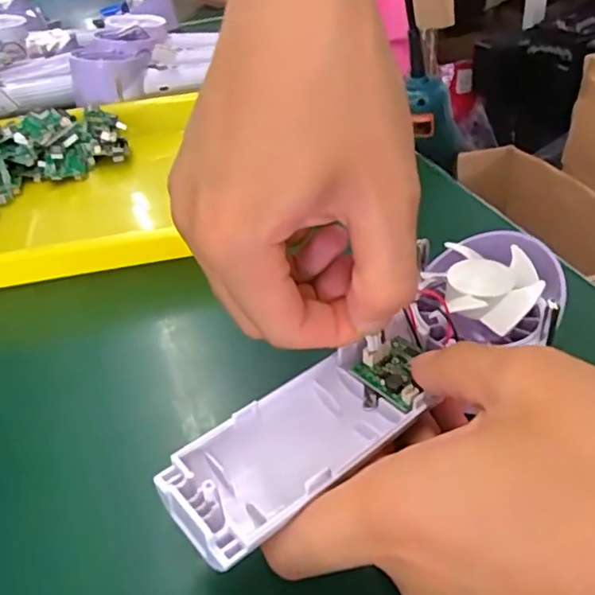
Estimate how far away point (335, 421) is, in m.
0.212
